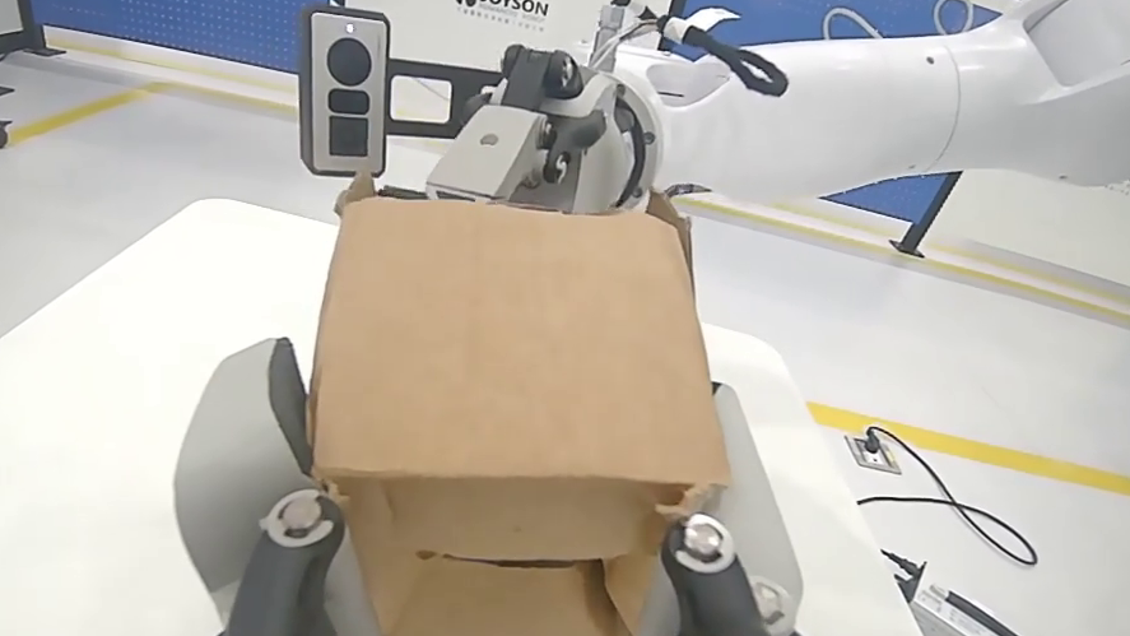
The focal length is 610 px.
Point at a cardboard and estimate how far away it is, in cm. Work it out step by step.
Location: (515, 418)
Edges: (309, 415), (724, 447)
Span in pixels = √((724 - 309)² + (447 - 415)²) = 416 px
Physical span ≈ 6.7 cm
Distance from the camera = focal length × physical span / span in pixels = 610 × 6.7 / 416 = 9.8 cm
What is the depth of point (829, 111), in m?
0.286
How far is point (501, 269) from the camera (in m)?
0.115
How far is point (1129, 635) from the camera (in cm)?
124.6
